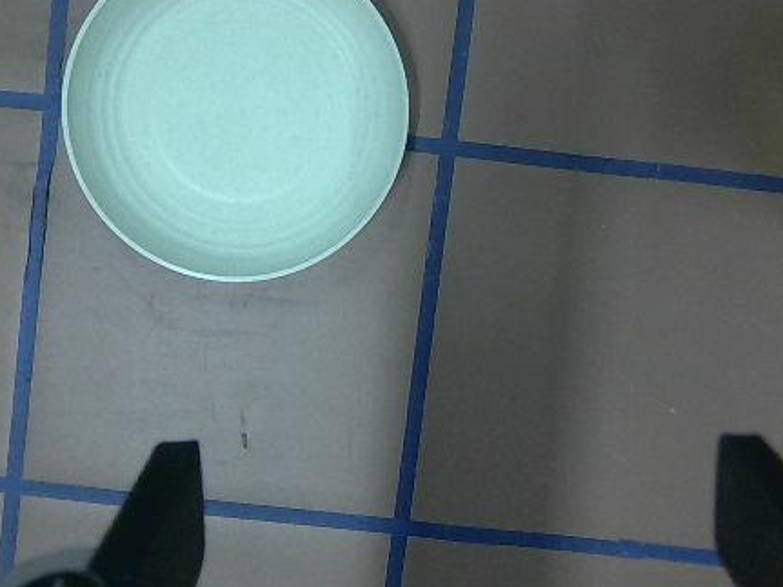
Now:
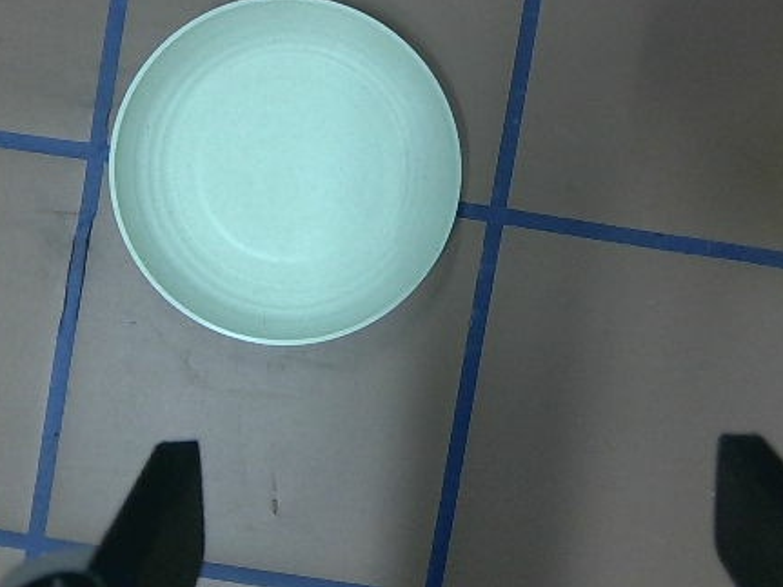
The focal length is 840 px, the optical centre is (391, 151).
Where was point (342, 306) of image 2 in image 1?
[299, 242]
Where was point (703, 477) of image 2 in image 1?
[662, 394]
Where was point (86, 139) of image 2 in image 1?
[40, 90]
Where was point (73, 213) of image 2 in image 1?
[32, 164]
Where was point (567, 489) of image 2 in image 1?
[529, 412]
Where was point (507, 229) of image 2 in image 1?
[459, 161]
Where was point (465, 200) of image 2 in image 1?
[417, 134]
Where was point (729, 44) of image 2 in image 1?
out of view
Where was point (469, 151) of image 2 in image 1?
[419, 86]
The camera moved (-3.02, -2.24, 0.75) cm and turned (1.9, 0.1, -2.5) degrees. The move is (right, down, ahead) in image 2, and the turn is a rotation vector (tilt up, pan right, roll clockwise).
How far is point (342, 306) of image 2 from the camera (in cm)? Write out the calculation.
Match in image 1: (299, 242)
Lens distortion: small
With the camera's turn undone = (299, 242) rotated by (-1.9, -0.1, 2.5) degrees = (293, 266)
Disparity in x = 293 - 342 = -49 px
Pixels from centre = 293 - 391 = -98 px
Depth = (focal length · move right - pixels from centre · move ahead) / disparity = (840 · (-3.02) - (-98) · 0.75) / (-49) = (-2536.8 - (-73.5)) / (-49) = -2463.3 / (-49) = 50.3 cm
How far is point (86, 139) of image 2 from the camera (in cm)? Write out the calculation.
Match in image 1: (40, 90)
Lens distortion: small
With the camera's turn undone = (40, 90) rotated by (-1.9, -0.1, 2.5) degrees = (41, 103)
Disparity in x = 41 - 86 = -45 px
Pixels from centre = 41 - 391 = -350 px
Depth = (focal length · move right - pixels from centre · move ahead) / disparity = (840 · (-3.02) - (-350) · 0.75) / (-45) = (-2536.8 - (-262.5)) / (-45) = -2274.3 / (-45) = 50.5 cm
